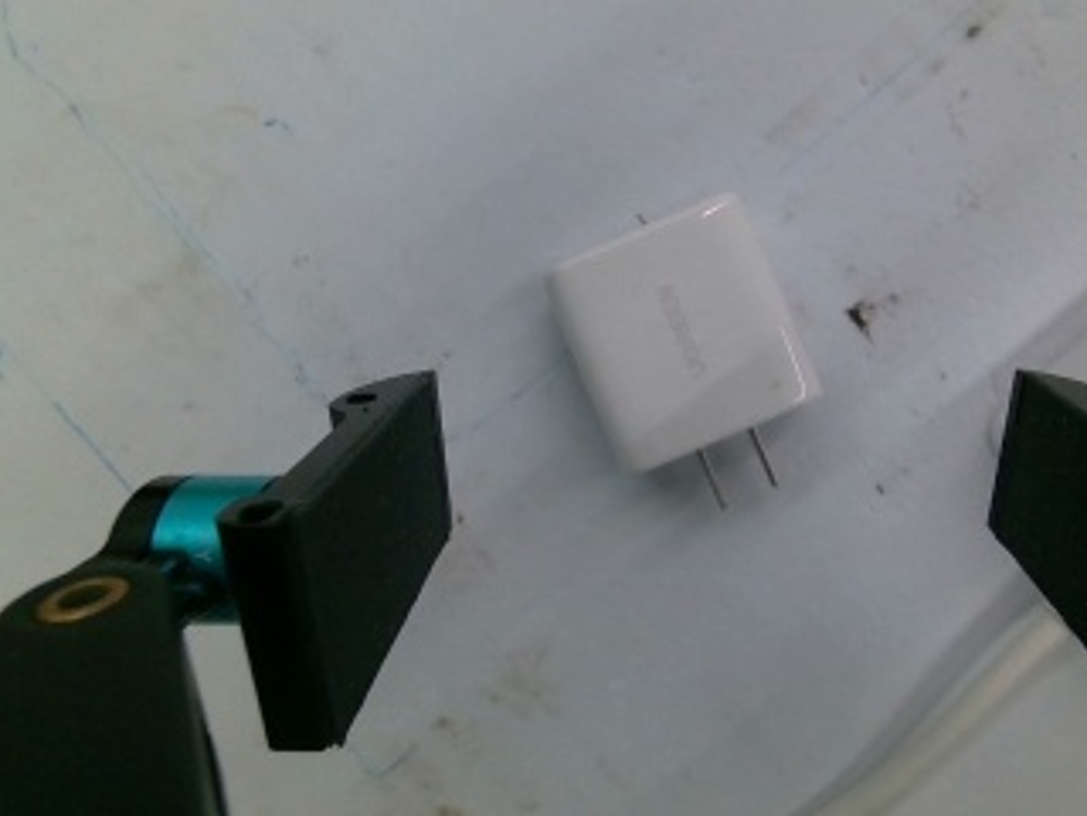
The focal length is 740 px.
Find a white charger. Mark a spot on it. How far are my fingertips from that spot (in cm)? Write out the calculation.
Where the fingertips would meet: at (721, 421), depth ≈ 11.2 cm
White charger: at (687, 351), depth ≈ 15.6 cm
Ahead = object depth − fingertip depth = 15.6 − 11.2 = 4.4 cm
Right of the fingertips ≈ -0.3 cm
Down from the fingertips ≈ -1.4 cm
Total distance = √(ahead² + right² + down²) = √(4.4² + (-0.3)² + (-1.4)²) = 4.6 cm
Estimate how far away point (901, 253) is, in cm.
18.1
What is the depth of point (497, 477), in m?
0.182
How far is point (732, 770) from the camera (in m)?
0.182
